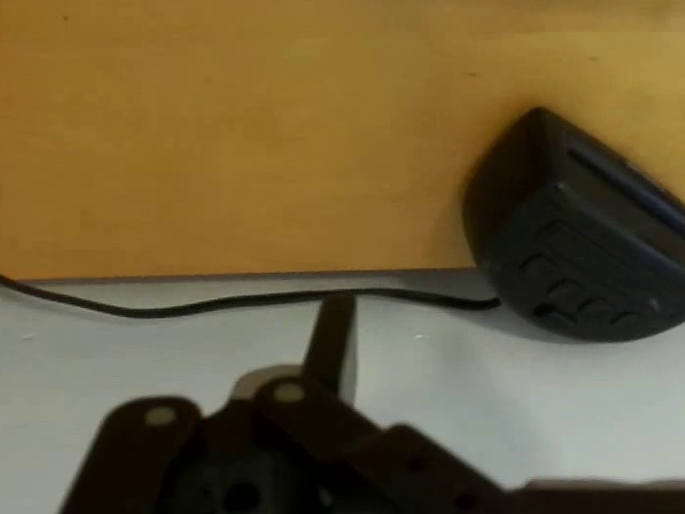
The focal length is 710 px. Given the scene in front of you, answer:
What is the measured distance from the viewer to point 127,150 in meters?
0.26

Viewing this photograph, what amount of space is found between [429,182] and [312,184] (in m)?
0.04

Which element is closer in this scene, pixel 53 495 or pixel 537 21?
pixel 537 21

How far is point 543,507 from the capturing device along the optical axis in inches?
3.36

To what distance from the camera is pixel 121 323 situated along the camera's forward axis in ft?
1.00

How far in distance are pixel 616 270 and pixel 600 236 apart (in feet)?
0.06

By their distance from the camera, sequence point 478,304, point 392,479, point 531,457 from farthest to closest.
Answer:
point 478,304
point 531,457
point 392,479

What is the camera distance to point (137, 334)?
299 millimetres

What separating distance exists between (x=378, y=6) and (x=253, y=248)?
0.11m

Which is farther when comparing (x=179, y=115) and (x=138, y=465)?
(x=179, y=115)

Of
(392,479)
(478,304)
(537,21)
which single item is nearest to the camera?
(392,479)

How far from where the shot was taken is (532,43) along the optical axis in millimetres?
225

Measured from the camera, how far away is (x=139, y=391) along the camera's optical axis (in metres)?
0.28

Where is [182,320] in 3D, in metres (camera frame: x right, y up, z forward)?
(-0.065, -0.026, 0.301)

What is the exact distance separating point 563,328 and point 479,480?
0.18m

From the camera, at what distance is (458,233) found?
0.28m

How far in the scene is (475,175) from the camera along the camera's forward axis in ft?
0.84

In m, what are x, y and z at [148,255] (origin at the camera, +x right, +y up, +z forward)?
(-0.076, 0.001, 0.292)

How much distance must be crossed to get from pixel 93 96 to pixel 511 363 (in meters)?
0.18

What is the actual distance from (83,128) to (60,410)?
0.358ft

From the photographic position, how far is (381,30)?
0.23 meters

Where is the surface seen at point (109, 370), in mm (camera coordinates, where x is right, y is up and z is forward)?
(-91, -45, 292)

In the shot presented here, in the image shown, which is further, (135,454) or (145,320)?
(145,320)
